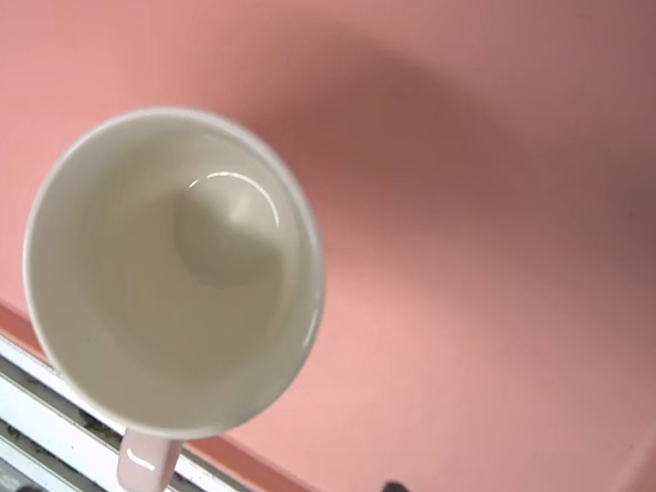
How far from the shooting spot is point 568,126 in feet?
0.735

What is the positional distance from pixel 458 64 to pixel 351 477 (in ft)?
0.570

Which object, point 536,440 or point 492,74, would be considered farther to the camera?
point 536,440

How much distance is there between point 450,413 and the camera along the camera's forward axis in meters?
0.240

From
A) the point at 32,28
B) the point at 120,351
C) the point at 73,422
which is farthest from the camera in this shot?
the point at 73,422

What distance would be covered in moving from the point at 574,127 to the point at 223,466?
0.198 meters

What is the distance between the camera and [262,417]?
239 millimetres

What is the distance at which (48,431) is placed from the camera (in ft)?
0.784

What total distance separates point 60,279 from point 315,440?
14.7cm

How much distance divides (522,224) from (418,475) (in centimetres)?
11.1

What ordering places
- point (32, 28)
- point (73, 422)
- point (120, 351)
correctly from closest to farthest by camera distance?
point (120, 351), point (32, 28), point (73, 422)

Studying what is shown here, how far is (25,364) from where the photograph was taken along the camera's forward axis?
0.762 ft

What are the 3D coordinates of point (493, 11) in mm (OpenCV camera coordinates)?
(62, -87, 217)

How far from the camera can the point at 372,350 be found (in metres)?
0.235

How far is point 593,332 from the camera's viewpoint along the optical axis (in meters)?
0.236

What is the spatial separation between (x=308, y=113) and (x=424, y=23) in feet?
0.184

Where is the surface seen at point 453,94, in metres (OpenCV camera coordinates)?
(0.048, -0.058, 0.221)

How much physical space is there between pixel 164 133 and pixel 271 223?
0.091 metres

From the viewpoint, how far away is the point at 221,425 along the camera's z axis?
13.0 centimetres

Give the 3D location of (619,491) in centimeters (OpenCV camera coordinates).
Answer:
(11.4, 9.3, 24.5)

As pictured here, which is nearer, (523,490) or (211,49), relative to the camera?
(211,49)

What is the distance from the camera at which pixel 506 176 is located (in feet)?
0.742

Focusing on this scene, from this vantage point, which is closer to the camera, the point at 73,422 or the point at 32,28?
the point at 32,28
